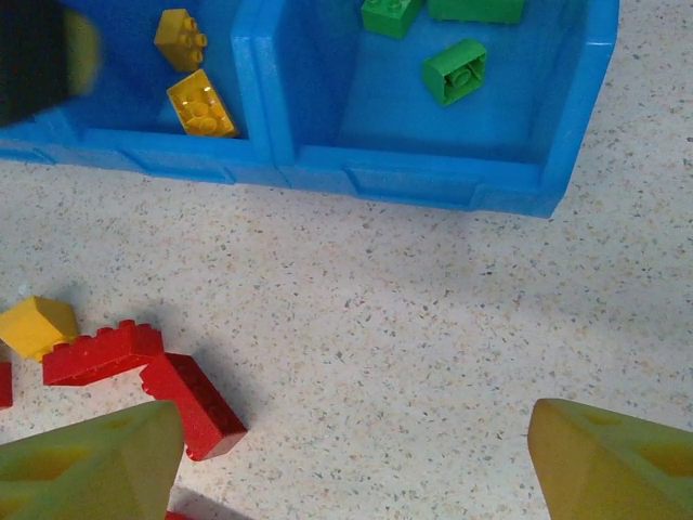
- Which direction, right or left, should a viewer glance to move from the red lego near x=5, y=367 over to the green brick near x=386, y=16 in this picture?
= right
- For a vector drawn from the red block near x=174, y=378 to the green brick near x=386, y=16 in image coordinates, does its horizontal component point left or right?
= right
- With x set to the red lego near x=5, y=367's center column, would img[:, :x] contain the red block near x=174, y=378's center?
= no
